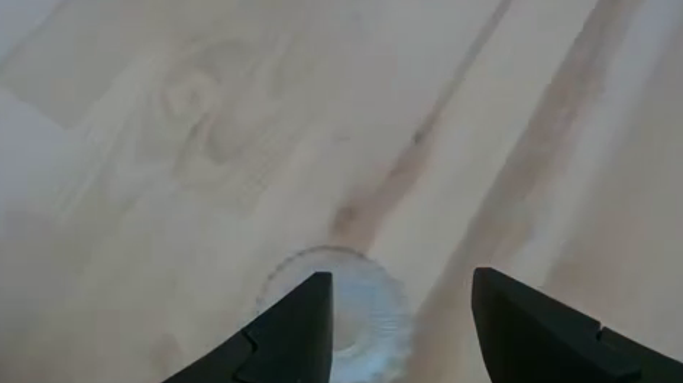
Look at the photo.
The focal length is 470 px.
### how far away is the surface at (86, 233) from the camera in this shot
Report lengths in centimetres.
roughly 22.5 centimetres

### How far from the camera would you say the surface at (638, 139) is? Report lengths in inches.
roughly 9.9 inches

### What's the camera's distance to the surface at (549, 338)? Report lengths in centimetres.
roughly 7.0 centimetres

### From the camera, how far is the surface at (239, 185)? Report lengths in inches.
roughly 9.2 inches

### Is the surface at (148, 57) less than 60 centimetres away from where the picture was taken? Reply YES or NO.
YES

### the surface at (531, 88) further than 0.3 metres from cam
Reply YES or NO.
NO

